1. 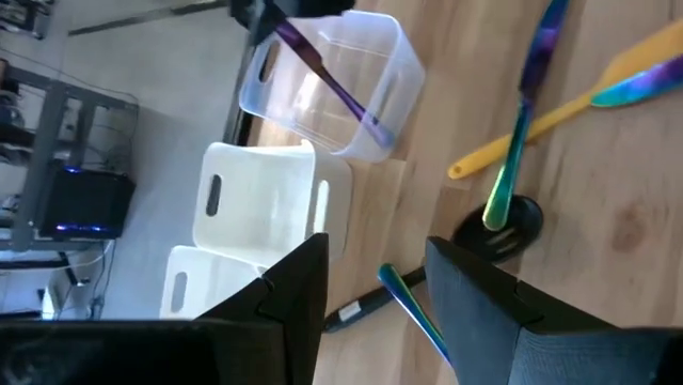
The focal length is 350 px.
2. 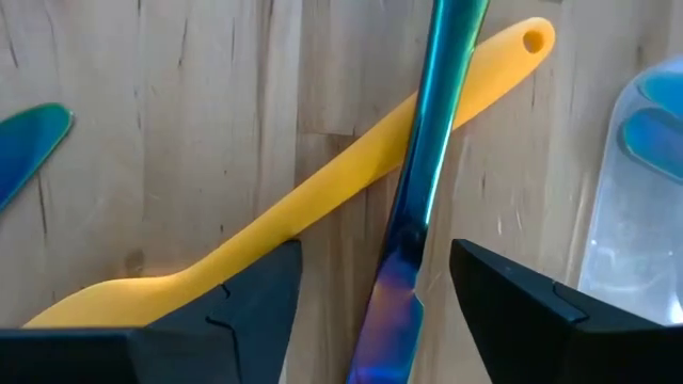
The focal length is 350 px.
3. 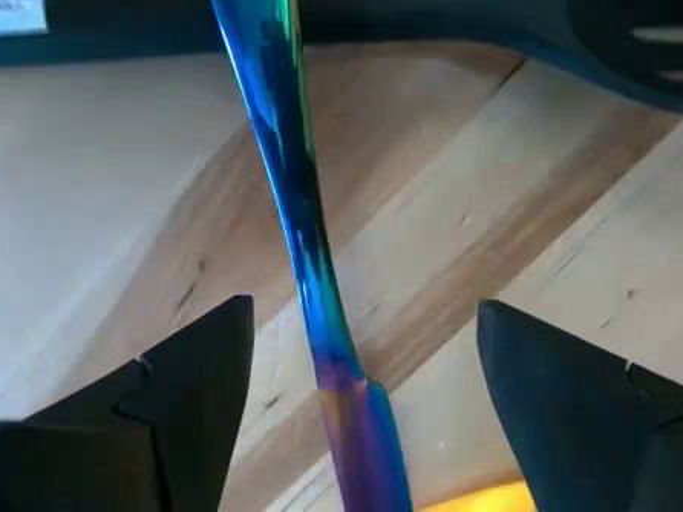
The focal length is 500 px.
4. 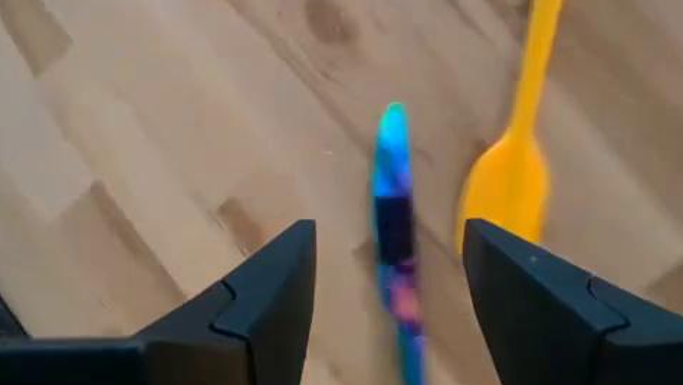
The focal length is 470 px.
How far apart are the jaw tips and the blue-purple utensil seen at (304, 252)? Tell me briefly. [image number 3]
2.7 centimeters.

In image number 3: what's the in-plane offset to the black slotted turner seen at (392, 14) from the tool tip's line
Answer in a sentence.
You'd go 0.6 centimeters right and 6.5 centimeters up.

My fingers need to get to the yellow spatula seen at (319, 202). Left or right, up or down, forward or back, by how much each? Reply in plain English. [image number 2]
1.8 centimeters left, 2.0 centimeters up and 1.0 centimeters back from the fingertips.

